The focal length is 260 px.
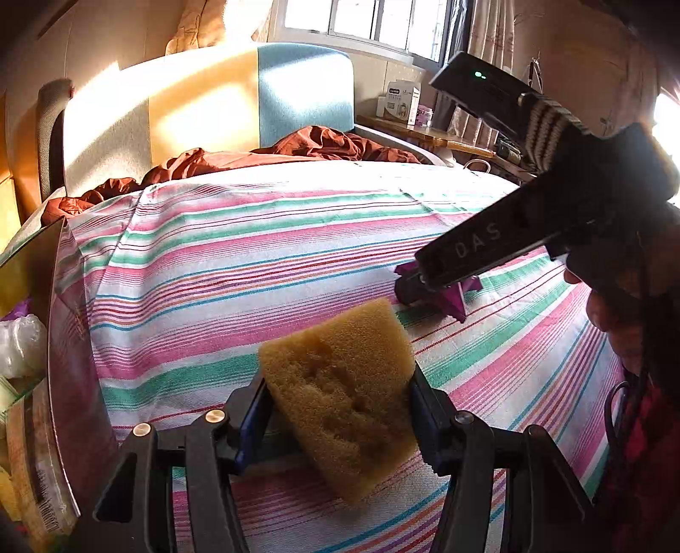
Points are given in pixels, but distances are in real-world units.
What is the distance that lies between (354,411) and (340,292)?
0.319ft

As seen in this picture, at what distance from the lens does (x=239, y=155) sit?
36.0 cm

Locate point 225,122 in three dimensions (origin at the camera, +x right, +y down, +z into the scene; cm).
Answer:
(-36.8, -56.9, 64.9)

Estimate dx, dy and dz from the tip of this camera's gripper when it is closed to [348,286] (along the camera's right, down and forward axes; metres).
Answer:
(0.007, -0.042, 0.048)

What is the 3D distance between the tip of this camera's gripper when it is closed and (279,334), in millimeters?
37

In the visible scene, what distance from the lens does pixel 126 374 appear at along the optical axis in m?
0.110

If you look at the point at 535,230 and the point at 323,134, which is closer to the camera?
the point at 535,230

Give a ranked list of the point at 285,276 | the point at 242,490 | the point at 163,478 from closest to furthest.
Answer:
the point at 163,478, the point at 242,490, the point at 285,276

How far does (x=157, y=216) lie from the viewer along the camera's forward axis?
23.9 cm

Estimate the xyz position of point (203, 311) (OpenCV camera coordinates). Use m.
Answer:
(-0.082, 0.009, 0.145)

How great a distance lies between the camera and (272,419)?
10.2 centimetres

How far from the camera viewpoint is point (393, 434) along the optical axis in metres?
0.085

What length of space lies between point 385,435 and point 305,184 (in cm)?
30.2

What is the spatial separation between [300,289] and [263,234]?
0.256ft

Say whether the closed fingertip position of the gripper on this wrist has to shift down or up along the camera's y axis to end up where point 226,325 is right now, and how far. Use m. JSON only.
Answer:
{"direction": "up", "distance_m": 0.019}

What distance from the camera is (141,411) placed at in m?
0.097

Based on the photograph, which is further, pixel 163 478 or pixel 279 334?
pixel 279 334

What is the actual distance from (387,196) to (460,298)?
209 millimetres

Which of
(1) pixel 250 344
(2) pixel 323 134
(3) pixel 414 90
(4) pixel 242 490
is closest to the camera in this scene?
(4) pixel 242 490

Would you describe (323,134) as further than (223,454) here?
Yes

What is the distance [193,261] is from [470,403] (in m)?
0.209

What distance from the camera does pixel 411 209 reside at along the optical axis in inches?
11.65

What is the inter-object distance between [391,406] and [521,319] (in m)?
0.157

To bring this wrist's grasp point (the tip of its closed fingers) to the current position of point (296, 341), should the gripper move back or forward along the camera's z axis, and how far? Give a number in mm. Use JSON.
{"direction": "back", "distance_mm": 35}

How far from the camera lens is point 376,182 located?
0.349 m

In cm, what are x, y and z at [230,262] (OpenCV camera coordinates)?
(-8.0, -2.6, 18.1)

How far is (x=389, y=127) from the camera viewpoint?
0.929 m
